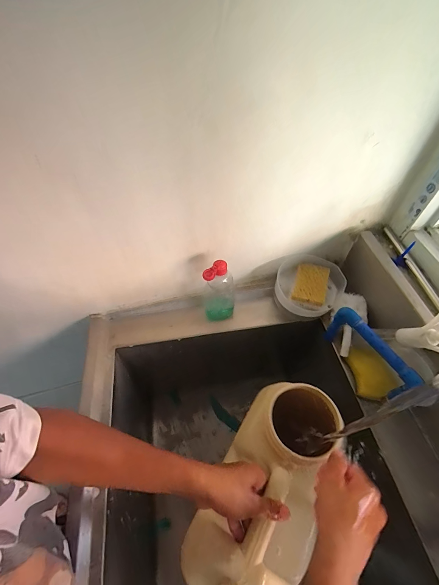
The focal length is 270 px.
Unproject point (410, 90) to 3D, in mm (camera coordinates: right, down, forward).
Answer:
(278, -295, 391)

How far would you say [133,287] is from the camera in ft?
1.847

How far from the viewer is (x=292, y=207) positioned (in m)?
0.520

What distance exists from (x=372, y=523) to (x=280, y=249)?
465 mm

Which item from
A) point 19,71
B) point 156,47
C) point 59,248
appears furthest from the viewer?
point 59,248

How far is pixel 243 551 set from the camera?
13.28 inches

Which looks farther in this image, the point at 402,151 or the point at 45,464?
the point at 402,151

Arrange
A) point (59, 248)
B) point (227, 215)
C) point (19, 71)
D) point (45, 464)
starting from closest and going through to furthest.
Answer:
point (19, 71)
point (45, 464)
point (59, 248)
point (227, 215)

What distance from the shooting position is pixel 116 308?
0.604 m

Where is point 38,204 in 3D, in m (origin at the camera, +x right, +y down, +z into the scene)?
(-0.233, -0.113, 0.345)

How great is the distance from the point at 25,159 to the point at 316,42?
364mm

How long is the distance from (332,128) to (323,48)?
10.3 cm

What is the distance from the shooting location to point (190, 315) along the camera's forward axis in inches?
24.21

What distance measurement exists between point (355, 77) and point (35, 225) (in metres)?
0.491

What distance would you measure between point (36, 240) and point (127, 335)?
254mm

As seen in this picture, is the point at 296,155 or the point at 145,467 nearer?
the point at 145,467

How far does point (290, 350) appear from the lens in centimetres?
74.9

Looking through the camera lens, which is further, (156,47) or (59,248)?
(59,248)

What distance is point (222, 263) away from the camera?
501 mm

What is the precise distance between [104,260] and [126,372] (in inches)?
11.31

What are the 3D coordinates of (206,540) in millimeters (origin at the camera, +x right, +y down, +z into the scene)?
(-18, 344, 372)

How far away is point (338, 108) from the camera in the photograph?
39.2cm

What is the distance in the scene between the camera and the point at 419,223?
0.538 meters
